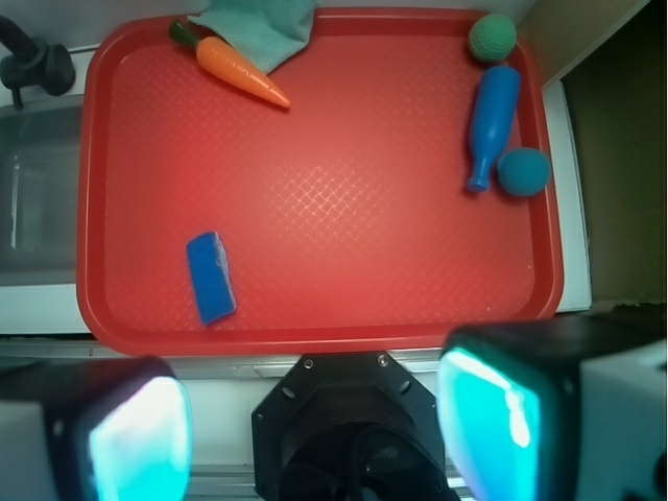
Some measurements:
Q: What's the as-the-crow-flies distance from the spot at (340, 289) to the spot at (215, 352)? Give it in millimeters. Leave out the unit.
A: 112
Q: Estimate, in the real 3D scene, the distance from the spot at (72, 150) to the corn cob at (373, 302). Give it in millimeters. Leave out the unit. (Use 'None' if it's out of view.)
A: None
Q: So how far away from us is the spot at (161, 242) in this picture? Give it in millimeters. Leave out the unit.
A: 285
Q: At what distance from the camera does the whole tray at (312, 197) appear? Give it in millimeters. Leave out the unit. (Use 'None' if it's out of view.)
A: 293
